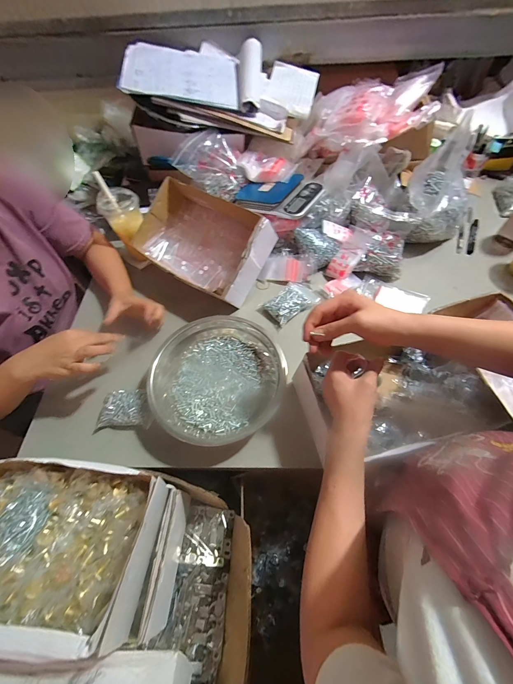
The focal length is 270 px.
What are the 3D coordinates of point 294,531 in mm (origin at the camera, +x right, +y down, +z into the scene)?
(88, 444, 637)

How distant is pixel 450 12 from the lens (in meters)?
0.651

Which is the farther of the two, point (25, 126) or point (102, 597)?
point (25, 126)

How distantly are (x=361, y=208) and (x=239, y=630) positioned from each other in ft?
2.841

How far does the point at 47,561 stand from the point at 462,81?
1706 mm

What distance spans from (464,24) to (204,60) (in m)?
0.646

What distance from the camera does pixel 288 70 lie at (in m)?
0.732

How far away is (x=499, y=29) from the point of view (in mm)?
666

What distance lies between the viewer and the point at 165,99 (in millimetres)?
621

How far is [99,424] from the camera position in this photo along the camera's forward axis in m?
0.516

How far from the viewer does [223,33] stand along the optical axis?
2.267ft

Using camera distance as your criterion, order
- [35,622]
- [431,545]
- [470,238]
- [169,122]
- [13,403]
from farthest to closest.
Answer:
[470,238]
[169,122]
[13,403]
[35,622]
[431,545]

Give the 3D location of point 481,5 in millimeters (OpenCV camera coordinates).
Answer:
(531, -794, 644)

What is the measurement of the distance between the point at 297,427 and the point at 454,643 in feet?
1.165

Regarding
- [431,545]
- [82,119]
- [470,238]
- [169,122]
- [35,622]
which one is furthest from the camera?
[82,119]

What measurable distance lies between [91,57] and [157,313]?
78.4cm

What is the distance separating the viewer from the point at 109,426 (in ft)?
1.706

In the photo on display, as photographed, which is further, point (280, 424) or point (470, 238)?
point (470, 238)

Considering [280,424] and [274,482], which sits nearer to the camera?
[280,424]

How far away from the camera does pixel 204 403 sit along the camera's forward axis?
0.523 meters

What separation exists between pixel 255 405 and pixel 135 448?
0.768 feet

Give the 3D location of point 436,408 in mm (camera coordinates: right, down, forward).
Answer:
(296, 109, 450)

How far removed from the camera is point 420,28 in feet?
2.225
